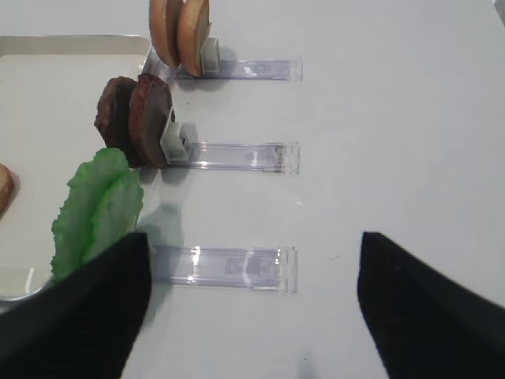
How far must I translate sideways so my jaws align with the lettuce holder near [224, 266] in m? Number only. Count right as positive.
-0.025

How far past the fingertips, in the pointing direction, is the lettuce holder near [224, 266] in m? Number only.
0.186

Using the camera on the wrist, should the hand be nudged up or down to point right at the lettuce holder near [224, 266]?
down

